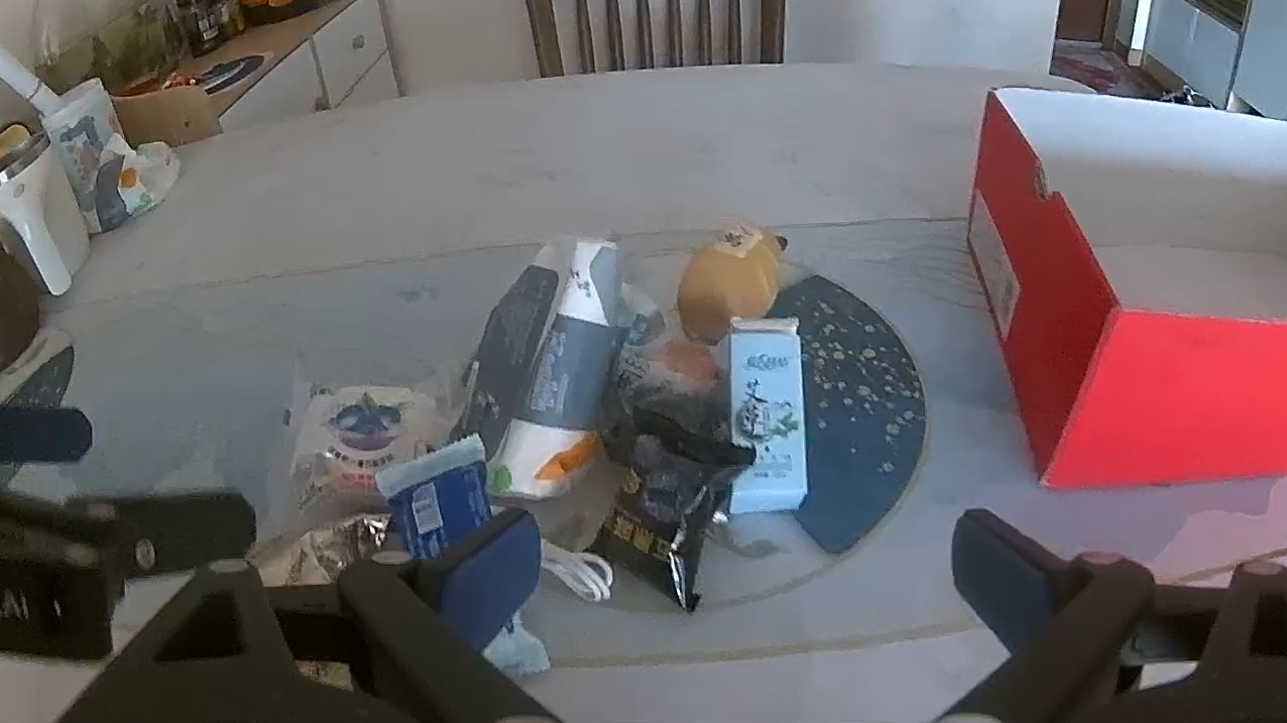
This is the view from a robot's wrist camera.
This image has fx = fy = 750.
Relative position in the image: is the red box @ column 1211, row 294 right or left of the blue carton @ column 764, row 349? right
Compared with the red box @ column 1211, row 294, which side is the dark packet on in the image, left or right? left
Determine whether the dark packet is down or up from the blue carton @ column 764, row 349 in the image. down
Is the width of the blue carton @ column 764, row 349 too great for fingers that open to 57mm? no
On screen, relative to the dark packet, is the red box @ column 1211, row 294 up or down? up
